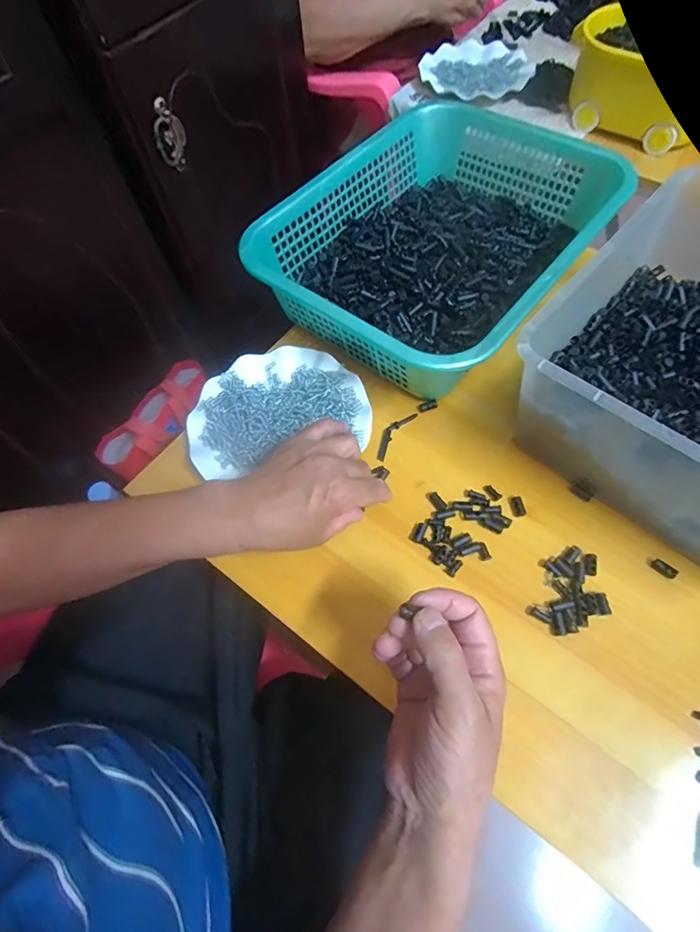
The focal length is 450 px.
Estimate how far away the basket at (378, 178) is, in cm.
53.5
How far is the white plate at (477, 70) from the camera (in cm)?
78.0
